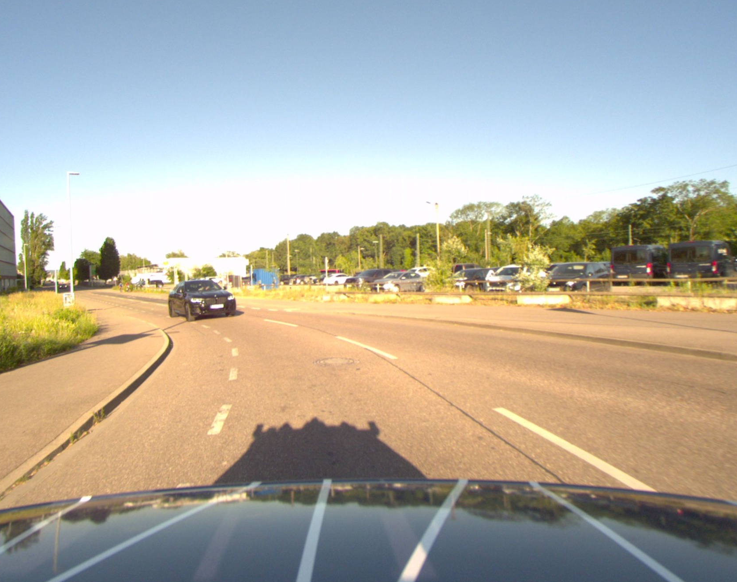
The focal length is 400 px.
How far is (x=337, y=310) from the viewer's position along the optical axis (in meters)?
18.5

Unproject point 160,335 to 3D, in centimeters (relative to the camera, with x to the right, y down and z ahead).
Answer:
(-647, 139, 1184)

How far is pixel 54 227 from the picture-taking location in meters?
42.5

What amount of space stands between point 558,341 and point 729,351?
2702 millimetres

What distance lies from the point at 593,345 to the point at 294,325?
28.3 ft

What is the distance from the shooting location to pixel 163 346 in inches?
383

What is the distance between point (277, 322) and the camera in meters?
14.6

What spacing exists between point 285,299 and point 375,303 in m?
10.1

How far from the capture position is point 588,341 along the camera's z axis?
29.9ft

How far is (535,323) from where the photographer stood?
463 inches

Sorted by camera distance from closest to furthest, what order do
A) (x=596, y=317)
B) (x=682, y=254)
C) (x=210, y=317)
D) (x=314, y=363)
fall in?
(x=314, y=363) → (x=596, y=317) → (x=210, y=317) → (x=682, y=254)

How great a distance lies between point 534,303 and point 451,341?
260 inches

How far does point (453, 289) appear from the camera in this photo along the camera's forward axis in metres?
21.4

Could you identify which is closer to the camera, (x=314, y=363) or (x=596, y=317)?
(x=314, y=363)

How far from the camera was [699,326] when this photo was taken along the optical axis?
10.4 metres

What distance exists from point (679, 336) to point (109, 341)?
14014 mm

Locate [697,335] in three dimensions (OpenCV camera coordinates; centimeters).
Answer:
(684, 93, 929)

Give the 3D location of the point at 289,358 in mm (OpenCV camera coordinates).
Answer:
(-1682, 1379, 8180)

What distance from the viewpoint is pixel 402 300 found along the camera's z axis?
19.9m

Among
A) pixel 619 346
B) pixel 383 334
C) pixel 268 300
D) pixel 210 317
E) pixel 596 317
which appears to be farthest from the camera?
pixel 268 300

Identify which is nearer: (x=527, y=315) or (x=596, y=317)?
(x=596, y=317)

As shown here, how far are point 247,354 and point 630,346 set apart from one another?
7767mm

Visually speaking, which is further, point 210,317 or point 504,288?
point 504,288
